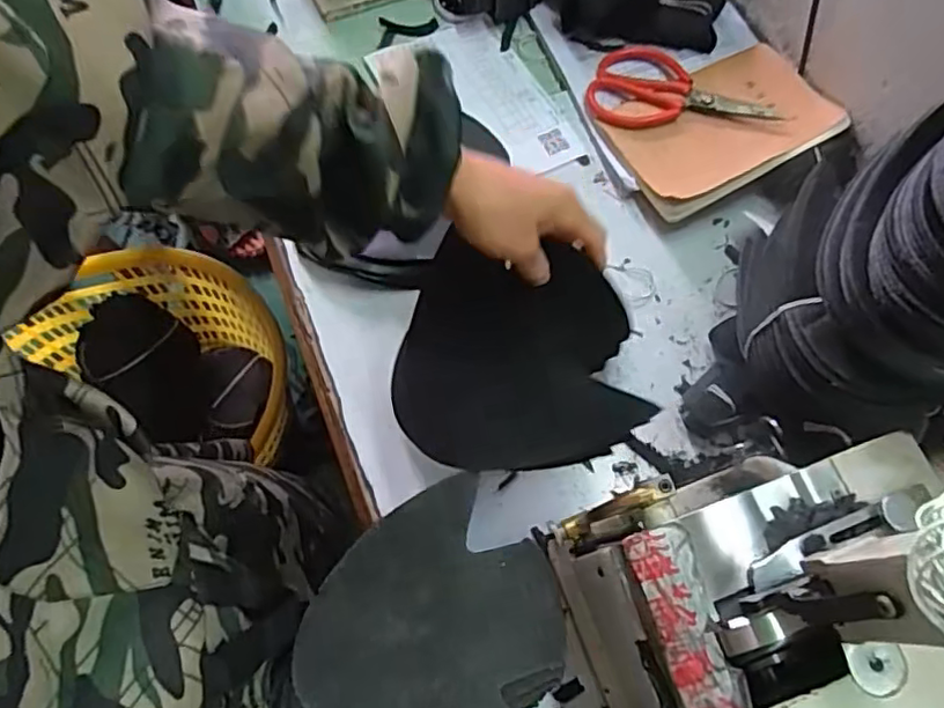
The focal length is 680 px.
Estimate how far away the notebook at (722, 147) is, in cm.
66.7
